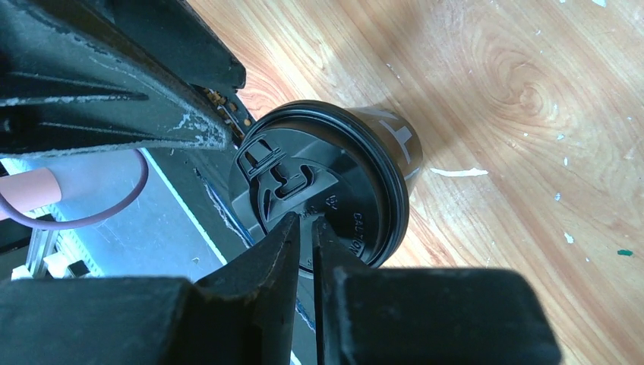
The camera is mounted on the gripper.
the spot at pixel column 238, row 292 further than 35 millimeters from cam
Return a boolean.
true
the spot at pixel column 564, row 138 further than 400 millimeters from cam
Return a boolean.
false
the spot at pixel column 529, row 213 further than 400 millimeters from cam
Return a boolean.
false
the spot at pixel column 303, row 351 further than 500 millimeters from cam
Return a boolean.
false
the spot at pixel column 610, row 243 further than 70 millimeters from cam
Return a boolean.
true
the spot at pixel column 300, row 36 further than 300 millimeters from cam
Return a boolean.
false
